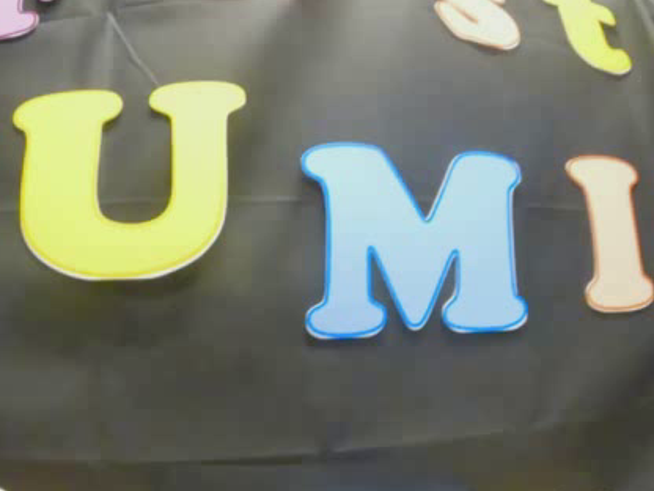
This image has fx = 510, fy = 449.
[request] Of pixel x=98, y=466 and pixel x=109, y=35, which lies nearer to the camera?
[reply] Pixel x=98, y=466 is in front.
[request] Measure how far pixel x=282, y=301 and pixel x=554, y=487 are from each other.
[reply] 64.3 centimeters or so.
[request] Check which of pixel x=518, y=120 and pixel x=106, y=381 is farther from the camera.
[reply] Pixel x=518, y=120 is more distant.
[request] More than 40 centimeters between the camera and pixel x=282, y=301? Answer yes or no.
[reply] Yes.
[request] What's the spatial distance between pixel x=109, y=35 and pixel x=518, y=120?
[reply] Roughly 71.8 centimeters.
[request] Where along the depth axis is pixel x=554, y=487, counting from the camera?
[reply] That's 76.5 centimeters.
